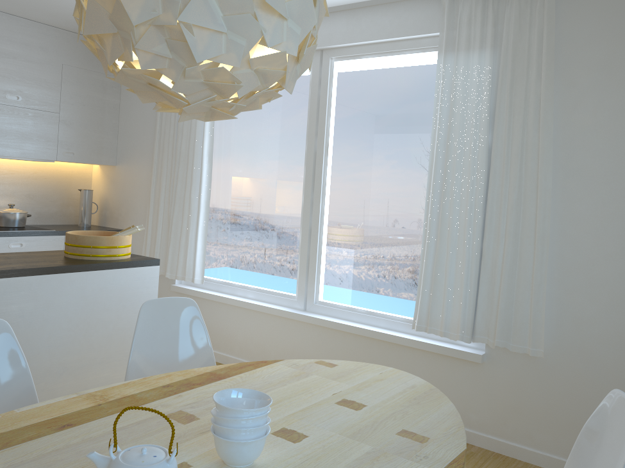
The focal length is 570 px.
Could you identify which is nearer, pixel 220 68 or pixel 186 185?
pixel 220 68

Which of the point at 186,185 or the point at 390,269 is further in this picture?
the point at 186,185

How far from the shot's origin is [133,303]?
3366mm

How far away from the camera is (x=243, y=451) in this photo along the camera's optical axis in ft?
4.64

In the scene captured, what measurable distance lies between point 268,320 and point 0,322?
2.42m

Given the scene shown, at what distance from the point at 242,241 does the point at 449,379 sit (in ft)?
6.43

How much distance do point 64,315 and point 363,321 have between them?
1.88m

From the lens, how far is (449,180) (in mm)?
3358

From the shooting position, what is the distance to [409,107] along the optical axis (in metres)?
3.70

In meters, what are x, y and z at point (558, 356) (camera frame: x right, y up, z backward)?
(1.33, -0.66, -3.12)

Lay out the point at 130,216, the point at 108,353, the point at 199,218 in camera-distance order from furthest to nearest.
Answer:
the point at 130,216, the point at 199,218, the point at 108,353

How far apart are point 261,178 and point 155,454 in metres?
3.35

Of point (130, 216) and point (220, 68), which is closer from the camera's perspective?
point (220, 68)

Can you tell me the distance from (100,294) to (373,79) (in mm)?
2227

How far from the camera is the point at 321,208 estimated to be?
4.12m

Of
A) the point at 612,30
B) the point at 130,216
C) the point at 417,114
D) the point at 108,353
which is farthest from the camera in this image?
the point at 130,216

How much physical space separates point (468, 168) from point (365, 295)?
3.83ft

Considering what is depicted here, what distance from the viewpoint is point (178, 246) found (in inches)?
188

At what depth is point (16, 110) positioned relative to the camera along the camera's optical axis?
4.63m

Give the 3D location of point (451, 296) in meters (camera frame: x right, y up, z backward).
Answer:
(0.81, -0.36, -3.35)

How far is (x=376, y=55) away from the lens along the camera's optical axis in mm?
3815

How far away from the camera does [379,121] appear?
12.6ft

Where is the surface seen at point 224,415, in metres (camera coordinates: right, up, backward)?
(-0.22, -0.44, -1.42)
